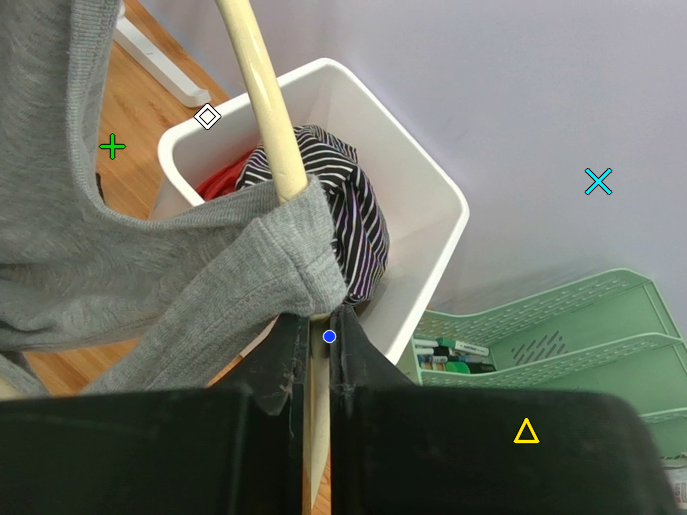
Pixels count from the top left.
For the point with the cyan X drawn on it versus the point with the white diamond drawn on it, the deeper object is the point with the cyan X drawn on it.
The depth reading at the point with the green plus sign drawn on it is 533 mm.
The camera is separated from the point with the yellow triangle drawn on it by 33 mm.
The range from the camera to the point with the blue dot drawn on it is 108 mm.
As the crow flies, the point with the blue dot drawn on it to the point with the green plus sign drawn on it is 525 mm.
